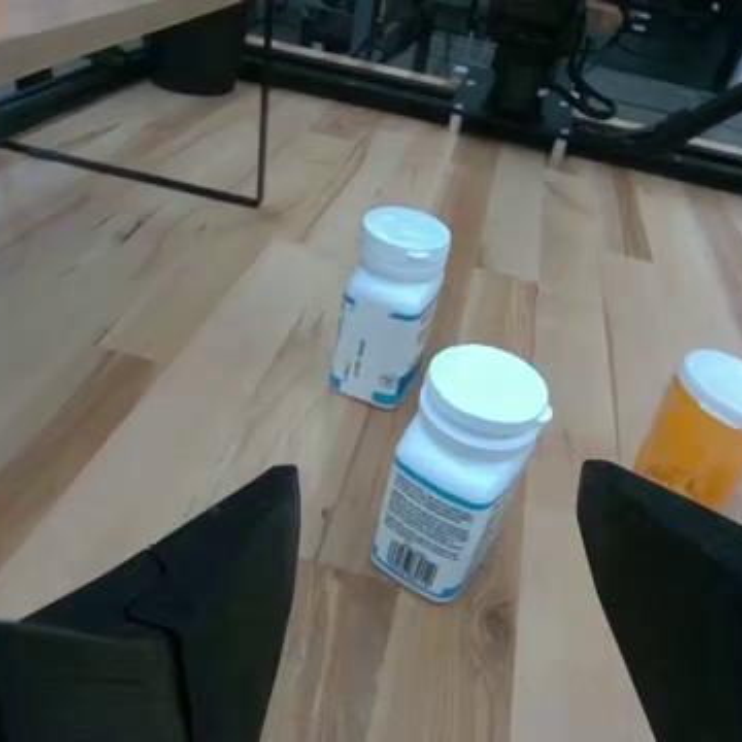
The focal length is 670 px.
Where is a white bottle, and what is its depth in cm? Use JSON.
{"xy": [483, 415], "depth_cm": 19.8}
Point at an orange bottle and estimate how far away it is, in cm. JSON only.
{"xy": [726, 413], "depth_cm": 24.8}
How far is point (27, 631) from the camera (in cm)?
3.7
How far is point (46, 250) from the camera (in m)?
0.385
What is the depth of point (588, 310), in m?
0.433
